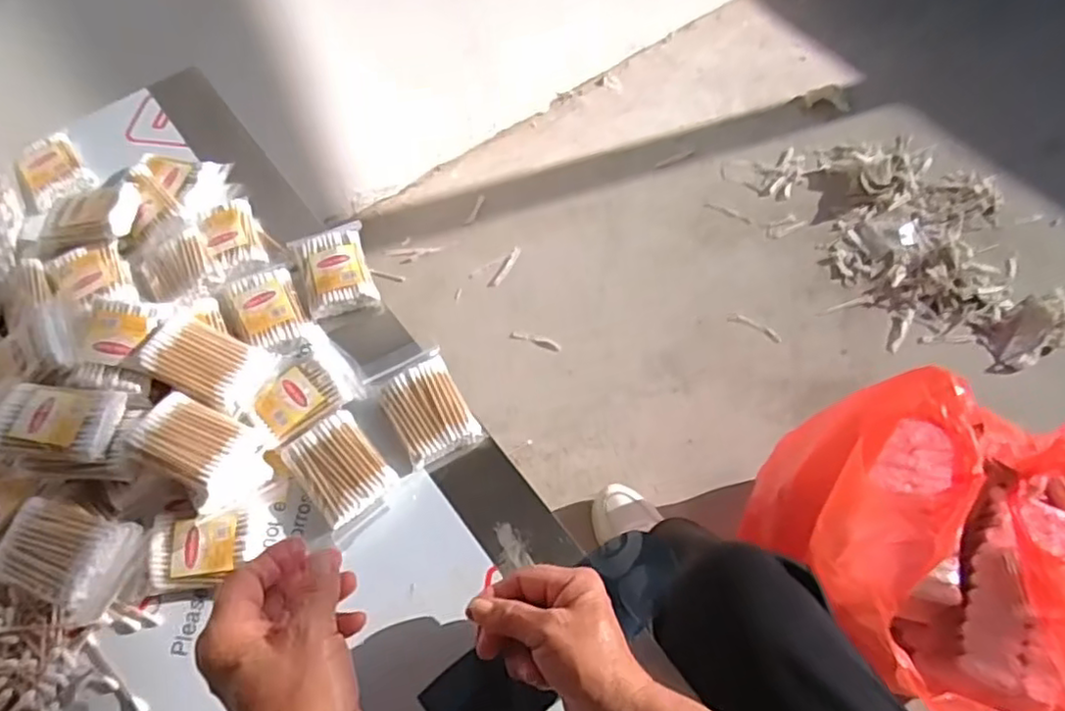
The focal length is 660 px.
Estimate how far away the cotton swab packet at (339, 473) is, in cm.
49.1
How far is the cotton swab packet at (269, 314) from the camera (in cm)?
55.3
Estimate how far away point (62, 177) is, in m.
0.620
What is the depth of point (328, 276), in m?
0.562
